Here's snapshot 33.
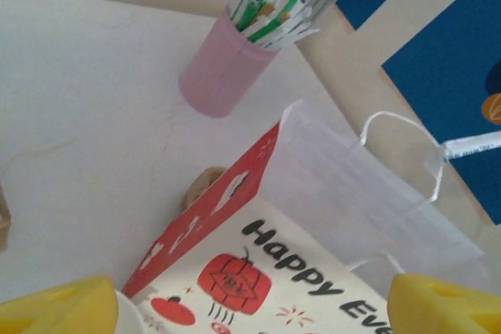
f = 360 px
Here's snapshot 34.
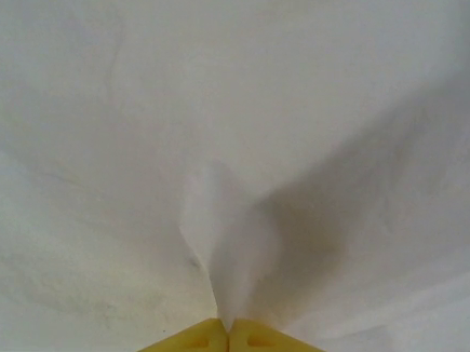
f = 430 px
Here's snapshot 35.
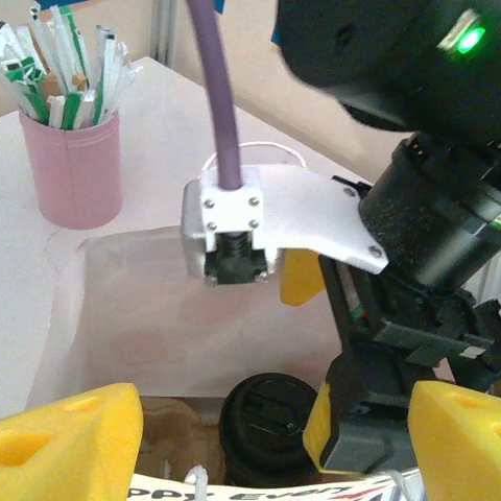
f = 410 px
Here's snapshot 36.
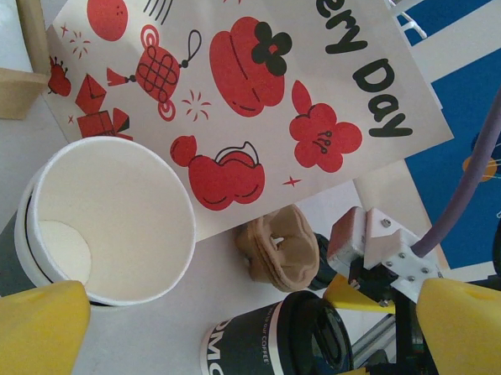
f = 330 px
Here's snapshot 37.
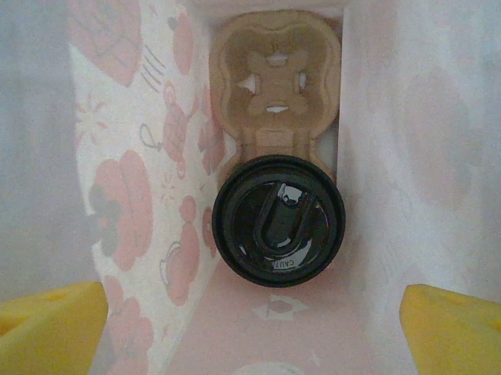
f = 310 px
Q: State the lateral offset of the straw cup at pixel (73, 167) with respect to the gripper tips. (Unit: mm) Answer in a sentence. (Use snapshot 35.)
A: The side offset from the fingertips to the straw cup at pixel (73, 167) works out to 224 mm to the left.
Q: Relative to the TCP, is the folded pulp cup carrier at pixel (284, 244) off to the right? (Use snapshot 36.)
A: Yes.
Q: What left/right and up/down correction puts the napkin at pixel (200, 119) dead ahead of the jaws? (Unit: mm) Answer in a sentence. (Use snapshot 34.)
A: To line the gripper up with the napkin at pixel (200, 119), it should move 11 mm to the left and 22 mm up.
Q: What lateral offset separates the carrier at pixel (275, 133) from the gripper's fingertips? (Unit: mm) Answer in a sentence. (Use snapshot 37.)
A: The lateral move that lines the hand up with the carrier at pixel (275, 133) is 20 mm to the right.
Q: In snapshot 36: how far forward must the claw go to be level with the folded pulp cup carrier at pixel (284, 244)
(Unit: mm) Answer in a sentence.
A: The forward distance from the fingertips along the gripper's pointing direction to the folded pulp cup carrier at pixel (284, 244) is 284 mm.
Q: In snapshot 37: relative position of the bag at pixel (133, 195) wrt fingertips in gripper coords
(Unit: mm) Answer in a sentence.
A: The three-part move needed to put the fingertips on the bag at pixel (133, 195) is 56 mm to the left, 4 mm up and 58 mm forward.
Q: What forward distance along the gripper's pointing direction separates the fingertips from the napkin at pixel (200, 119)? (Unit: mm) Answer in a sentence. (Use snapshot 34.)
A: The along-axis distance from the fingertips to the napkin at pixel (200, 119) works out to 93 mm.
